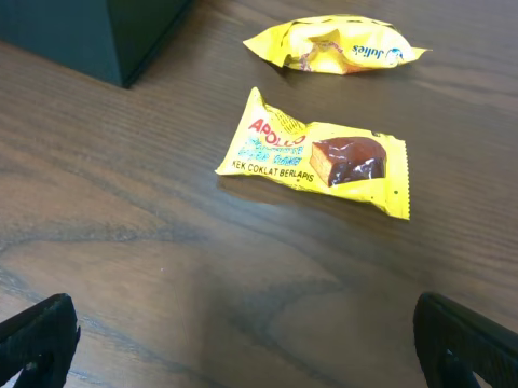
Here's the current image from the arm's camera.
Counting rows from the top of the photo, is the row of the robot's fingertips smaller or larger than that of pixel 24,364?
The row number is smaller for the robot's fingertips.
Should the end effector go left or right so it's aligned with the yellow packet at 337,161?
Looks like right.
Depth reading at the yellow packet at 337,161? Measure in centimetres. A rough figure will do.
It's about 19 centimetres away.
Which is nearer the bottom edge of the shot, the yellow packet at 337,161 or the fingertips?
The fingertips are closer to the bottom edge than the yellow packet at 337,161.
